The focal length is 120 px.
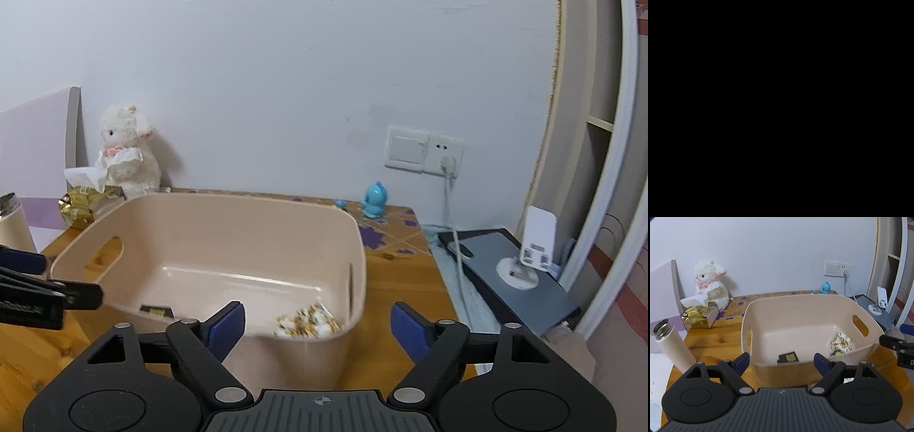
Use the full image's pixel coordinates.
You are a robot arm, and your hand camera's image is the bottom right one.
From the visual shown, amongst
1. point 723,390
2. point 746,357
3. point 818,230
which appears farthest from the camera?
point 818,230

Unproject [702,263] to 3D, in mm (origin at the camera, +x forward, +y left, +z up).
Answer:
(382, 325, 247)

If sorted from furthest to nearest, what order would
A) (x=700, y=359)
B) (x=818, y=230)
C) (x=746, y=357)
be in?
1. (x=818, y=230)
2. (x=700, y=359)
3. (x=746, y=357)

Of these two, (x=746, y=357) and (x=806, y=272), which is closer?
(x=746, y=357)

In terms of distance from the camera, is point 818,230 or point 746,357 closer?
point 746,357

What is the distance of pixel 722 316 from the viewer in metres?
0.46

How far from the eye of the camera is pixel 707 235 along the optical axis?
14.37 inches

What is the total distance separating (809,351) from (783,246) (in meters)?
0.46

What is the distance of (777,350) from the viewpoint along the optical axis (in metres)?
0.33

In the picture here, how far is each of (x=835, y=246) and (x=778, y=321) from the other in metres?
0.51

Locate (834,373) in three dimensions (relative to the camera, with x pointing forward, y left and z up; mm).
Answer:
(76, -37, -35)

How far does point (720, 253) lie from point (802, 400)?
60.5 cm

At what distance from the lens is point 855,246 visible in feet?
1.66

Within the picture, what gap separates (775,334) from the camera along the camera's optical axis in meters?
0.37

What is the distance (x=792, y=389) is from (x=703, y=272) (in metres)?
0.52

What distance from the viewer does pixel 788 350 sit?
0.33 metres

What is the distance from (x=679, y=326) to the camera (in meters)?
0.49

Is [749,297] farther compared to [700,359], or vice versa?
[749,297]

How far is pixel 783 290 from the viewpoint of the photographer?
62.8cm

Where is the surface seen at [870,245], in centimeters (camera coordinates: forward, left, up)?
(49.6, -55.1, 49.3)

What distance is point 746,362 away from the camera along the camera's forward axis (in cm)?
12.4

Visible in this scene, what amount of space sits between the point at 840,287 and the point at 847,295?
95mm

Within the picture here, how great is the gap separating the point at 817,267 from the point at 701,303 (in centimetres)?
56.8
